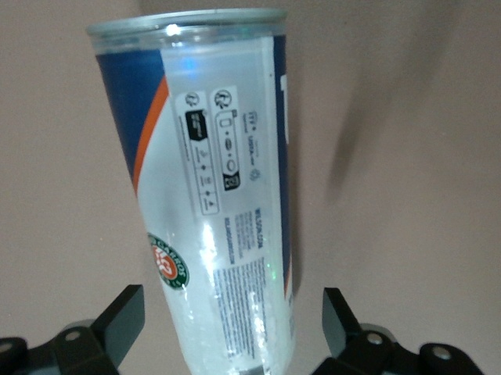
Prompt: Going by the picture from the wrist, should the gripper shift up or shift down to point at the can?
(1) up
(2) down
Response: (1) up

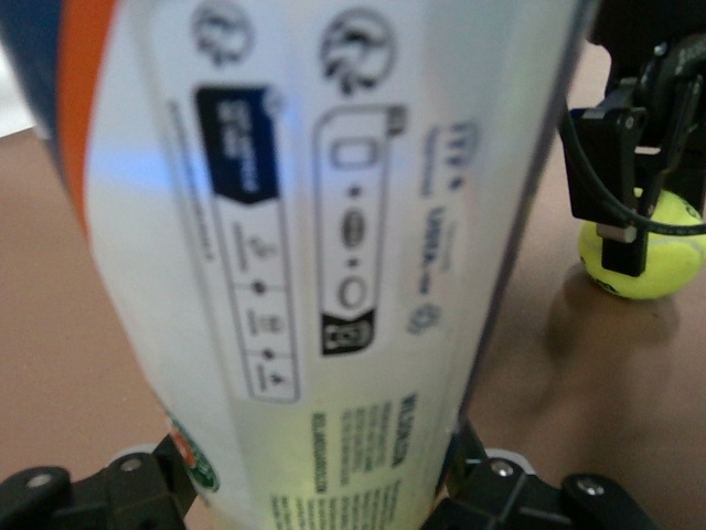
Prompt: Going by the picture from the wrist, should the gripper shift up or shift down to point at the yellow-green tennis ball?
(1) up
(2) down
Response: (1) up

